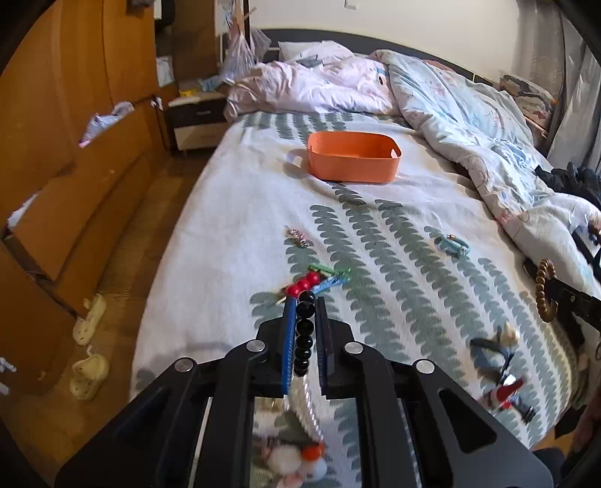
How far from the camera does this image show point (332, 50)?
0.943 m

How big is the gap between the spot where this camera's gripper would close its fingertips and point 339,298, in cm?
17.4

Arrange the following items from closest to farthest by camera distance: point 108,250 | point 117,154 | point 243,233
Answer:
point 243,233 → point 117,154 → point 108,250

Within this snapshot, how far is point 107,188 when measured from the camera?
62.2 cm

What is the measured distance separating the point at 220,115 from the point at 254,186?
1109 mm

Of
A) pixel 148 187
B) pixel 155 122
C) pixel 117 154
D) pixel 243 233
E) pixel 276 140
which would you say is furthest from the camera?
pixel 155 122

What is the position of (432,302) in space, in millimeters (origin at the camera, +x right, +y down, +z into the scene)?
(180, 78, 275)

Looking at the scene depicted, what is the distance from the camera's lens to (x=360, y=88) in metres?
0.831

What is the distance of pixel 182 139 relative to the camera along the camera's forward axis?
51.80 inches

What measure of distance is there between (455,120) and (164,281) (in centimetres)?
129.3

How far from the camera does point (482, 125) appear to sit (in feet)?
2.854

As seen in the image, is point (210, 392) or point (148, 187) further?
point (148, 187)

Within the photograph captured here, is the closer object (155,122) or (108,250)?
(108,250)

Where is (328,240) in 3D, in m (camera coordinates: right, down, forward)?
(0.042, -0.007, 0.361)

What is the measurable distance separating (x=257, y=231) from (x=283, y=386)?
311 mm

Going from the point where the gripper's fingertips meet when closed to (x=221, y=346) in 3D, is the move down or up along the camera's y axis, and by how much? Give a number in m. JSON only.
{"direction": "down", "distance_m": 0.080}

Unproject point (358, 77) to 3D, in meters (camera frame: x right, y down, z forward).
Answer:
(0.259, -0.761, 0.831)

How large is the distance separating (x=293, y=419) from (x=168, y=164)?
1.662 m

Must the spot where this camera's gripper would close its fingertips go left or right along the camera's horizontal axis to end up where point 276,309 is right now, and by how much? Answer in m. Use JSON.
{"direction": "left", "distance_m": 0.030}

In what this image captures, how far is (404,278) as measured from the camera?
0.309m

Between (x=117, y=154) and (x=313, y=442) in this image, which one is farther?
(x=117, y=154)

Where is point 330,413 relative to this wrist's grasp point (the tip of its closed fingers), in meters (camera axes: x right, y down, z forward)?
(0.030, 0.140, 0.064)

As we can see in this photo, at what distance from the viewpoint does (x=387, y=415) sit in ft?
0.142

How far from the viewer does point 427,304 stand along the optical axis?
0.273 m

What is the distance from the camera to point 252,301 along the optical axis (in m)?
0.277

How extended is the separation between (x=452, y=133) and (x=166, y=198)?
1368 millimetres

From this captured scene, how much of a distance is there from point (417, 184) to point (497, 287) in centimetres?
29.2
